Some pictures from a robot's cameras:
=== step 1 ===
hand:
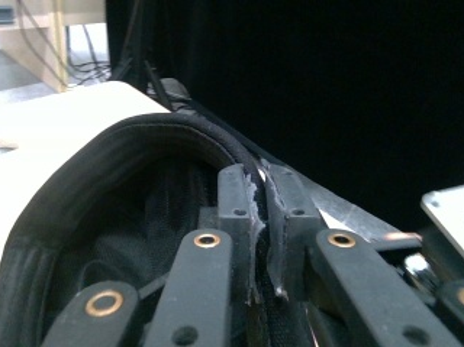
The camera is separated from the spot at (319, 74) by 1.131 metres.
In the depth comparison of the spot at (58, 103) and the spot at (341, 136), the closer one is the spot at (58, 103).
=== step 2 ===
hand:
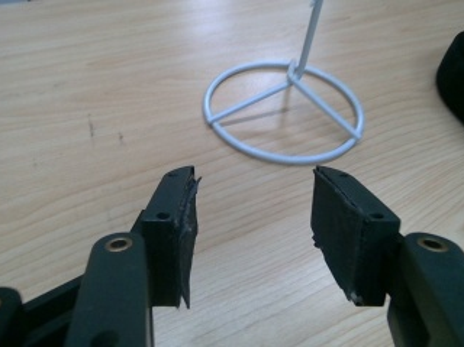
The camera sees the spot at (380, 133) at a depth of 0.264 metres.
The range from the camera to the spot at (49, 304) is 0.062 metres.
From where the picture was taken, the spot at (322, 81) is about 0.307 metres away.
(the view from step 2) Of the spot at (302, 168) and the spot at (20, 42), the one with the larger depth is the spot at (20, 42).
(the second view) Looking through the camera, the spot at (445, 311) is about 0.051 metres away.
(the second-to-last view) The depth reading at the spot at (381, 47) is 0.978 metres.
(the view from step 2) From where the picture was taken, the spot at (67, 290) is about 0.064 metres away.
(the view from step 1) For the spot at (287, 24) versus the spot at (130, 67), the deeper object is the spot at (130, 67).
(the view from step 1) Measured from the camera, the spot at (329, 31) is 1.050 metres away.
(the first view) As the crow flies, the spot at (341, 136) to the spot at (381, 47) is 0.326 metres.
